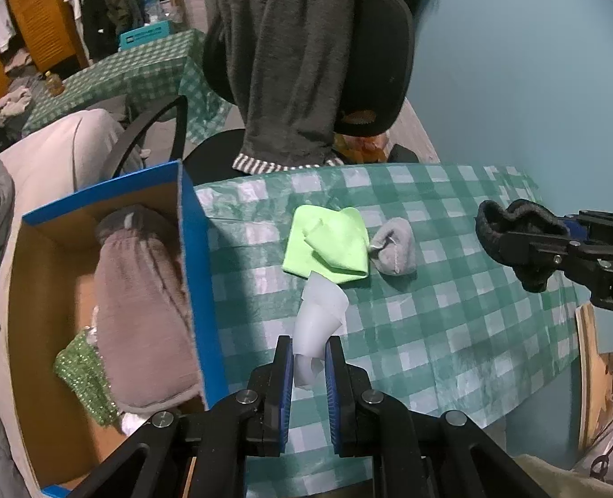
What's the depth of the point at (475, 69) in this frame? I'd estimate 497 mm.
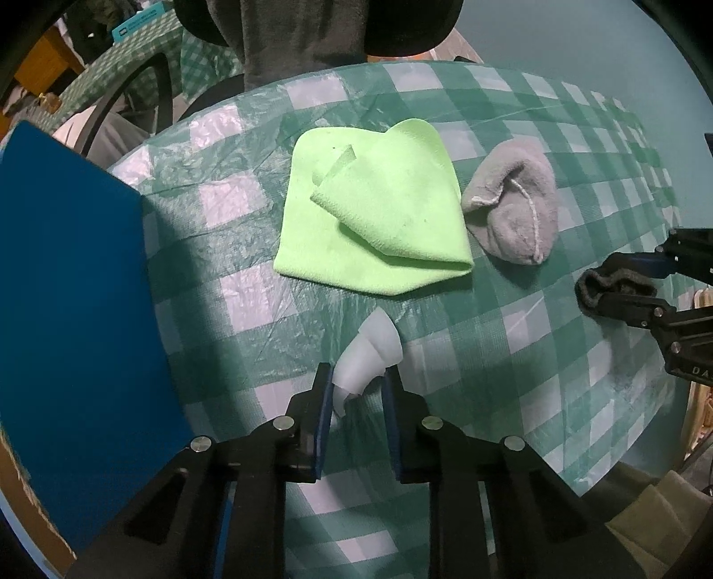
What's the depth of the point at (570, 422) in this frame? I'd estimate 135 mm.
